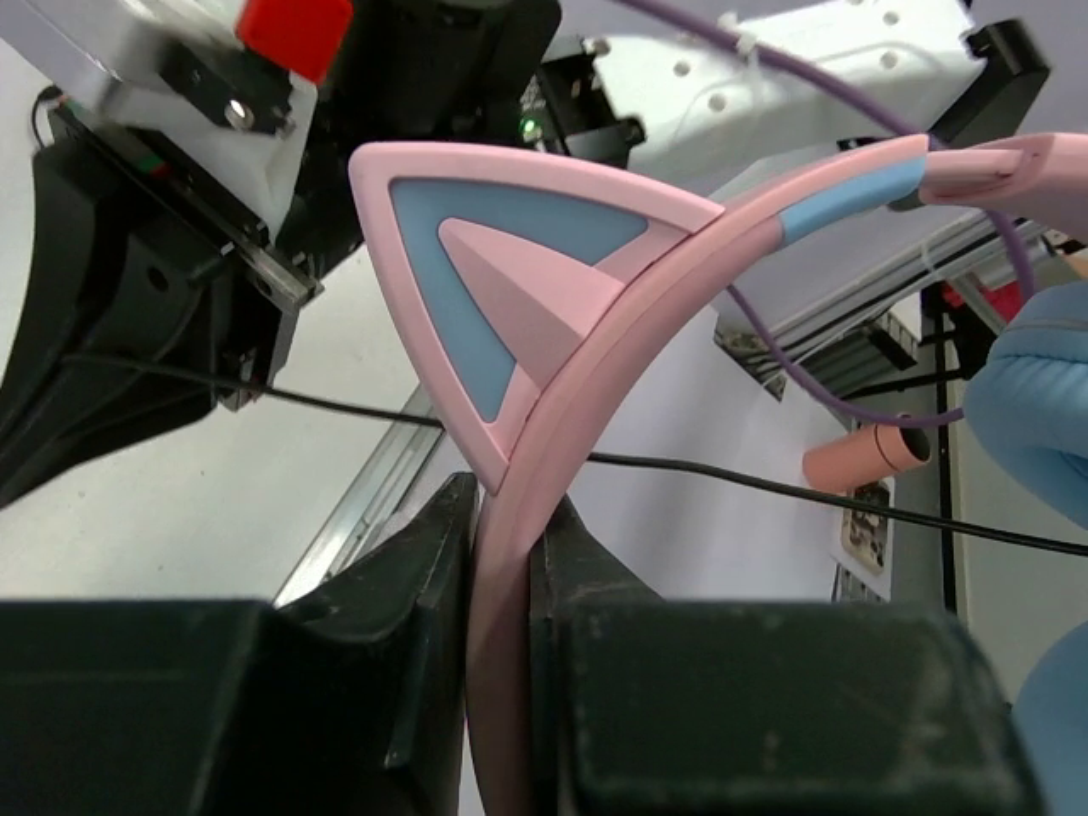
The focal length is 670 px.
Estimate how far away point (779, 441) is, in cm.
84.4
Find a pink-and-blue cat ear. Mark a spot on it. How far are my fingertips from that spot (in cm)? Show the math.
Where the fingertips would meet: at (507, 489), depth ≈ 14.9 cm
Pink-and-blue cat ear: at (504, 250), depth ≈ 9.7 cm
Forward = object depth − fingertip depth = 9.7 − 14.9 = -5.2 cm
Right of the fingertips ≈ 0.1 cm
Down from the fingertips ≈ -4.0 cm
Straight-line distance = √(forward² + right² + down²) = √((-5.2)² + 0.1² + (-4.0)²) = 6.6 cm
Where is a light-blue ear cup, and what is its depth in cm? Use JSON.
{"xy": [1025, 407], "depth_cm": 12.6}
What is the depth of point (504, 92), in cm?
23.8
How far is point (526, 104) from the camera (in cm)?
27.8
